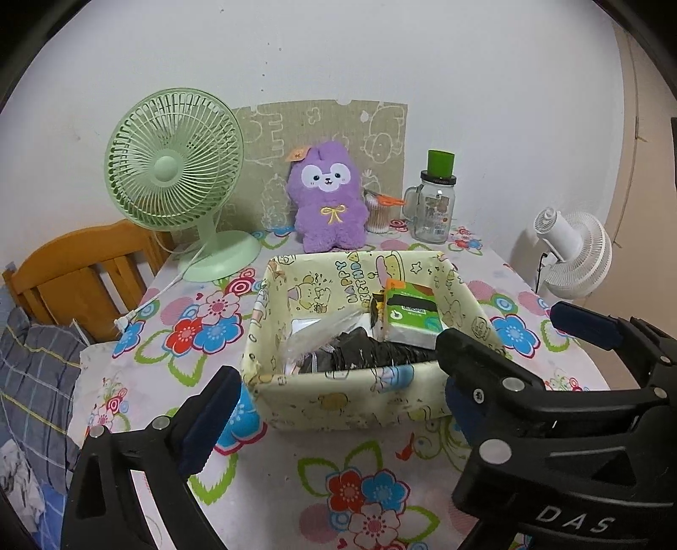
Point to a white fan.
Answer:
(571, 254)

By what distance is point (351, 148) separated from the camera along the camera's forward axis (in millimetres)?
488

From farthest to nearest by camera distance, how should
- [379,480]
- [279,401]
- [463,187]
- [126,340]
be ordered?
[463,187] > [126,340] > [379,480] > [279,401]

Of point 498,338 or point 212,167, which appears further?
point 212,167

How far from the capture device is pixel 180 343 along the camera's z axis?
0.298m

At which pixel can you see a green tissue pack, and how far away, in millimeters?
(413, 317), 221 millimeters

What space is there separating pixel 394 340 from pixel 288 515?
180 millimetres

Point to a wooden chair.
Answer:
(76, 279)

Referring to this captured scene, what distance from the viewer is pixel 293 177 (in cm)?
44.6

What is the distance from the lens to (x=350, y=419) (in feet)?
0.621

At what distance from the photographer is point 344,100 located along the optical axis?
1.371ft

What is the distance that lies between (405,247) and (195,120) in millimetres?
419

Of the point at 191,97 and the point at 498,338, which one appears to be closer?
the point at 498,338

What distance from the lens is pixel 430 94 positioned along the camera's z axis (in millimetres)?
423

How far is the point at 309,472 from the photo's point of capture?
7.34 inches

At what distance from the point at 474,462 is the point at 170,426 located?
0.293 feet

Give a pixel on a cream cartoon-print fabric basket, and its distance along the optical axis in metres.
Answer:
(339, 402), 0.163 metres

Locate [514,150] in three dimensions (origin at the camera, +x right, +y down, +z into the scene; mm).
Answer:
(480, -403, 516)

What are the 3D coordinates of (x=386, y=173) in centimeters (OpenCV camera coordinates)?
(10.1, -27.6, 53.3)

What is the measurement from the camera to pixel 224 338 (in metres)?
0.310

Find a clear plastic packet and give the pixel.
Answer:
[322, 326]

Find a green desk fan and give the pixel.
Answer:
[174,169]

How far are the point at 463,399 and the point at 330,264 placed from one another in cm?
21.3
